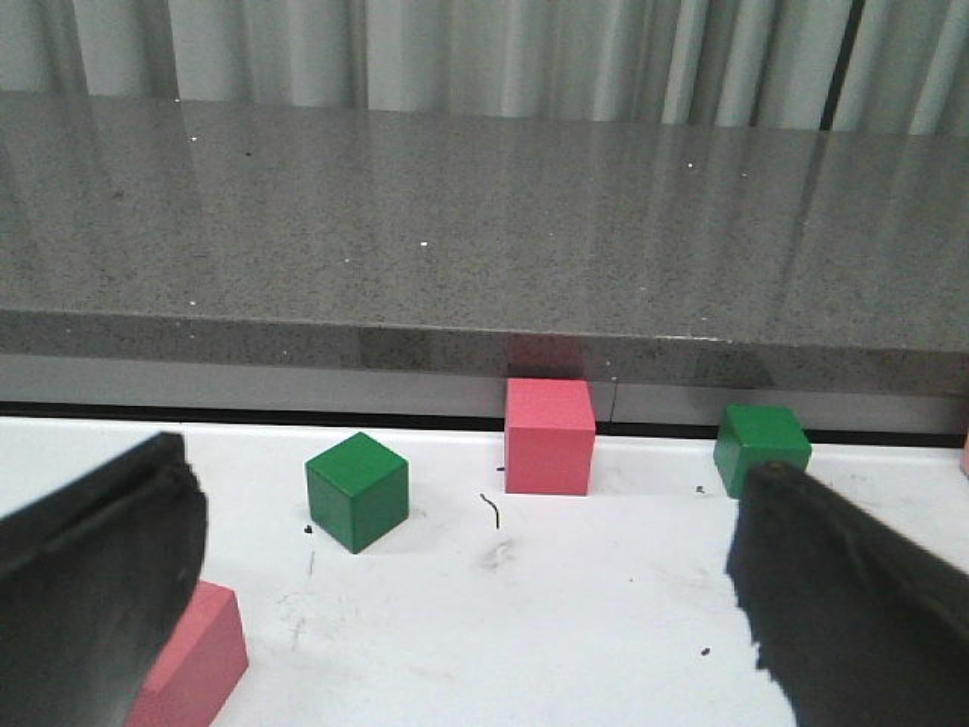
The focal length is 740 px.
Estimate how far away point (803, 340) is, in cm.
55.2
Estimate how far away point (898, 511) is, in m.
0.533
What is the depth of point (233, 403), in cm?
59.3
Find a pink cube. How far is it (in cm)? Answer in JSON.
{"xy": [550, 420], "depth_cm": 51.1}
